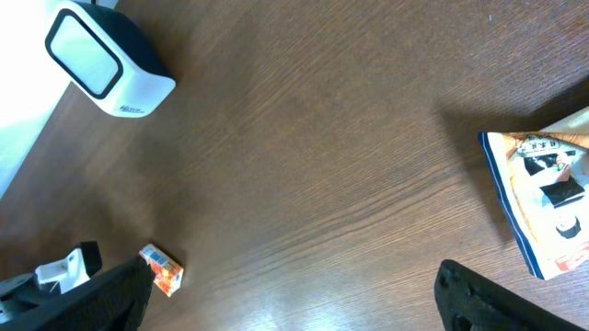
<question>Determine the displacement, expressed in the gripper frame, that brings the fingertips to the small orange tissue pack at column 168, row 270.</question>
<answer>194 mm to the left; 271 mm down; 280 mm forward</answer>
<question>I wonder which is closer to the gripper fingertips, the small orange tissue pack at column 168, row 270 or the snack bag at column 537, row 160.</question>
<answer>The snack bag</answer>
